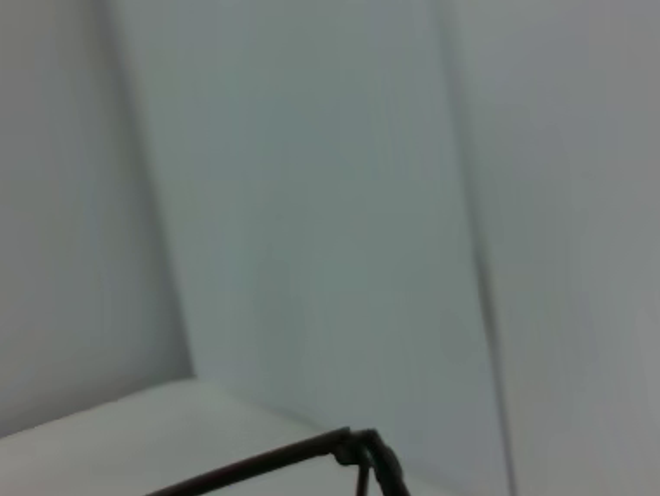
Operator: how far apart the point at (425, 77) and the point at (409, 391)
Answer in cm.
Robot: approximately 21.2 cm
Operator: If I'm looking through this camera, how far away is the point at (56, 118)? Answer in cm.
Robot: approximately 86.0 cm
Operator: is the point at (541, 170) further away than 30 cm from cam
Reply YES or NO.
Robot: YES
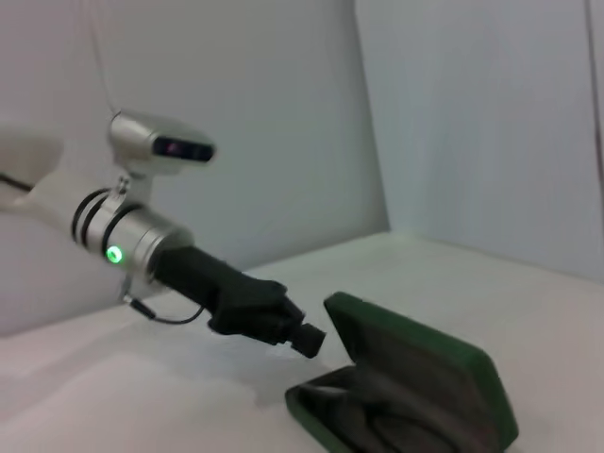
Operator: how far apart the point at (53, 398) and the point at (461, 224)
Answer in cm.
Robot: approximately 51.9 cm
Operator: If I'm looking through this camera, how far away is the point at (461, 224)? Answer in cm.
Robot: approximately 75.8 cm
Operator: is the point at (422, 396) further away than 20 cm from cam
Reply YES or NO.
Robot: YES
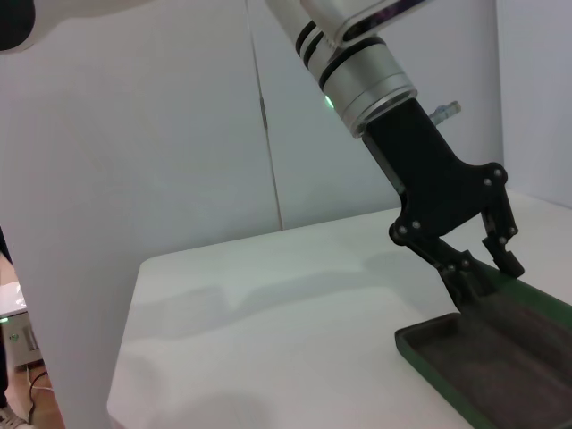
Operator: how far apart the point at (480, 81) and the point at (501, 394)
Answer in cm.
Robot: approximately 60.7 cm
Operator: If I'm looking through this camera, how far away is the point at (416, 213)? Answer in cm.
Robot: approximately 40.7 cm
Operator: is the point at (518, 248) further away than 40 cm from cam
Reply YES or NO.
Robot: YES
